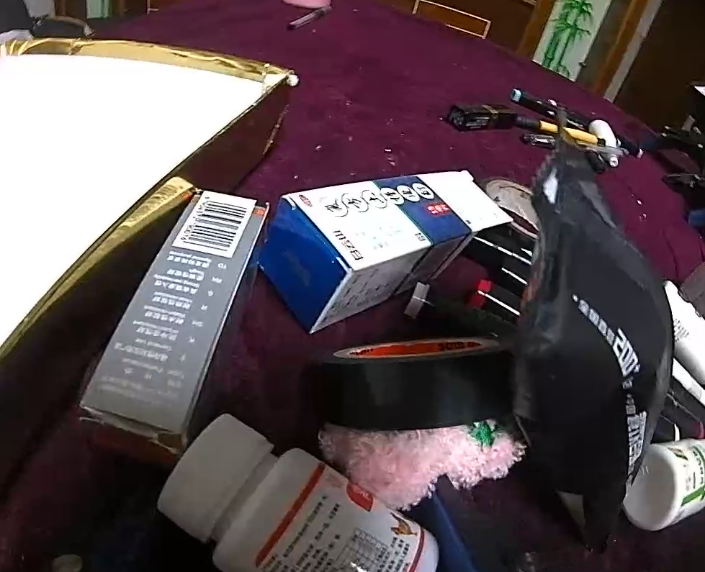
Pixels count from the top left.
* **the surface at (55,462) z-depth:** 0.101 m
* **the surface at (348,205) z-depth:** 0.144 m
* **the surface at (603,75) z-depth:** 1.058 m
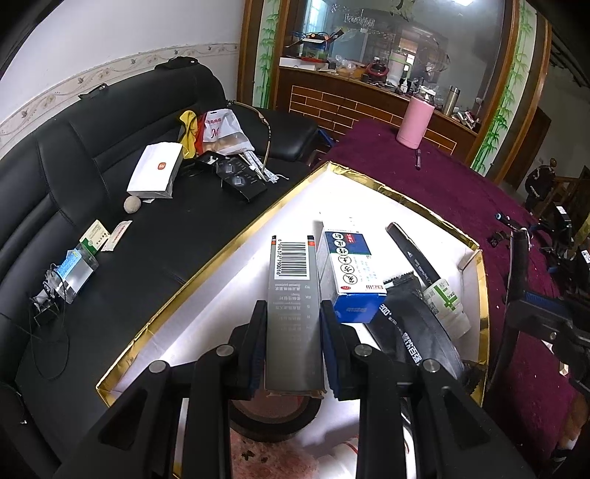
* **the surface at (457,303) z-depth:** 0.163 m
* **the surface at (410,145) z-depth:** 0.503 m
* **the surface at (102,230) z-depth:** 0.557 m
